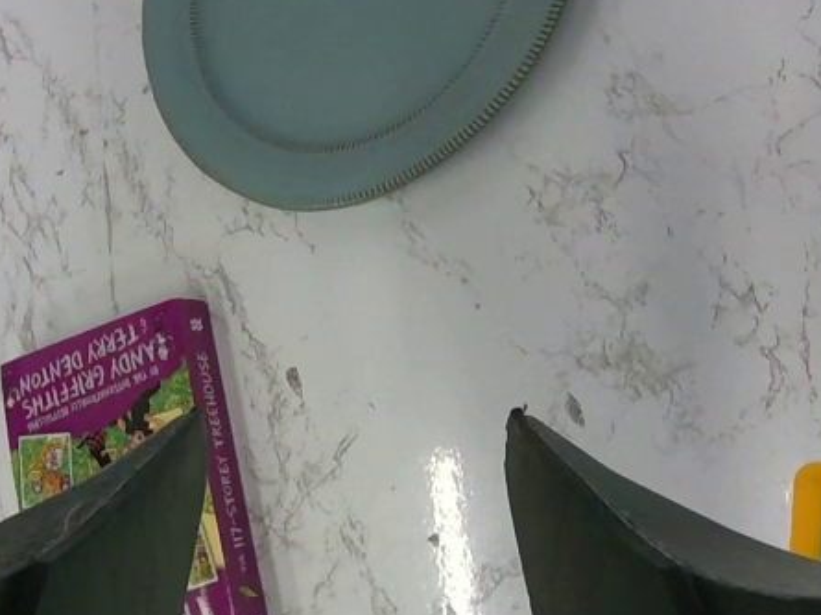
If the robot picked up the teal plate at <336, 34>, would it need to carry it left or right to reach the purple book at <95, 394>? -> left
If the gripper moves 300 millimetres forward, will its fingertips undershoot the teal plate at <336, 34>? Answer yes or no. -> no
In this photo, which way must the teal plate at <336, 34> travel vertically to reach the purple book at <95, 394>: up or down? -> down
